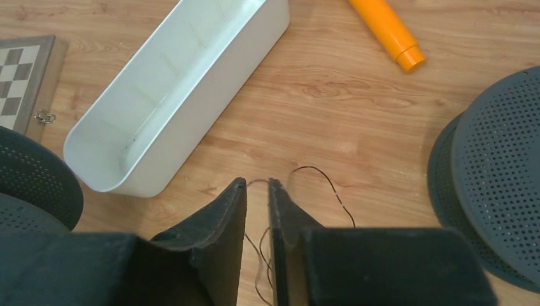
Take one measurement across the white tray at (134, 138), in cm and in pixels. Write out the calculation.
True span ≈ 12.3 cm
Edge pixels: (136, 52), (217, 117)
Span in pixels = √((217 − 136)² + (117 − 52)²) = 104 px
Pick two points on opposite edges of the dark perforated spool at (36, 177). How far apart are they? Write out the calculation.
True span ≈ 4.7 cm
Edge pixels: (24, 201), (50, 151)
Span in pixels = √((50 − 24)² + (201 − 151)²) = 56 px
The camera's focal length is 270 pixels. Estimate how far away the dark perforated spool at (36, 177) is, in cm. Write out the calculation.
Depth = focal length × true span / span in pixels = 270 × 4.7 / 56 = 22.7 cm
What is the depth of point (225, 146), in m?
0.355
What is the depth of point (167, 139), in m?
0.301
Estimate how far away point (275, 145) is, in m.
0.342
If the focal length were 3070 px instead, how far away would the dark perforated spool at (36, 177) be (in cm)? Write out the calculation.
Depth = focal length × true span / span in pixels = 3070 × 4.7 / 56 = 257.7 cm
